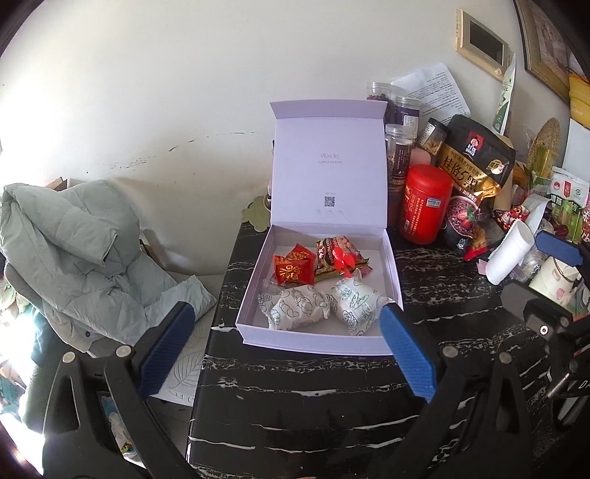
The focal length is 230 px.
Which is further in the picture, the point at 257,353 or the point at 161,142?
the point at 161,142

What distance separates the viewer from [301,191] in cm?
43.0

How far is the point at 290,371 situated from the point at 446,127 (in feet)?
1.917

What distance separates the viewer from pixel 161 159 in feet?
1.907

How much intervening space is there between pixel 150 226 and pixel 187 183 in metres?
0.266

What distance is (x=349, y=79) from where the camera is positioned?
42.8 centimetres

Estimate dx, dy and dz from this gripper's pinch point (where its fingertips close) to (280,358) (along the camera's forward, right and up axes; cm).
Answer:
(16.0, -1.0, -14.1)

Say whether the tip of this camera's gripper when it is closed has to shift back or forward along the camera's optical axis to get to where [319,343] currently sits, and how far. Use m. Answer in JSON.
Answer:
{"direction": "forward", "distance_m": 0.140}

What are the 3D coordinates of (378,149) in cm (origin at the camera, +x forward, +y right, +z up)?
(39.7, 17.7, 17.1)

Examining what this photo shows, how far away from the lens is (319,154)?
0.420 m

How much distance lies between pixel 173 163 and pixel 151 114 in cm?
17.1

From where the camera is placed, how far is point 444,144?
418 millimetres

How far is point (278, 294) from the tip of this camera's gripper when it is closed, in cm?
23.7

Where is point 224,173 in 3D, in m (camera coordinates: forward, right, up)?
(0.610, -0.180, 0.178)

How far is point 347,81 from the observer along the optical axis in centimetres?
43.3

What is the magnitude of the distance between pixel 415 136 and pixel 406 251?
261 mm

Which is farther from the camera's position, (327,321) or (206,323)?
(206,323)

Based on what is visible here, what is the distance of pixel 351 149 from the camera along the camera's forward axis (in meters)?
0.408

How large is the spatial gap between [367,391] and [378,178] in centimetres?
36.4

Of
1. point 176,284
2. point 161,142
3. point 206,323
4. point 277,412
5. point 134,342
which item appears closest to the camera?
point 277,412

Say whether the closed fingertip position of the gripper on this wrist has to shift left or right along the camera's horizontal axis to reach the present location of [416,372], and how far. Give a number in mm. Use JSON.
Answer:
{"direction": "right", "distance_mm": 50}

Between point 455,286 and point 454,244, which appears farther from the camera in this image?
point 454,244

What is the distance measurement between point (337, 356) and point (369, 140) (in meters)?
0.389

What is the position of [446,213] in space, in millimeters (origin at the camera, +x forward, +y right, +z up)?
(418, 356, 51)

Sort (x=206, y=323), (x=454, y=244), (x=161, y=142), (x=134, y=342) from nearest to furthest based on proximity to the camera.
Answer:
(x=454, y=244)
(x=134, y=342)
(x=161, y=142)
(x=206, y=323)

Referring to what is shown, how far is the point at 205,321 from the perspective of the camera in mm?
656

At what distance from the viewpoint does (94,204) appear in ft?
1.783
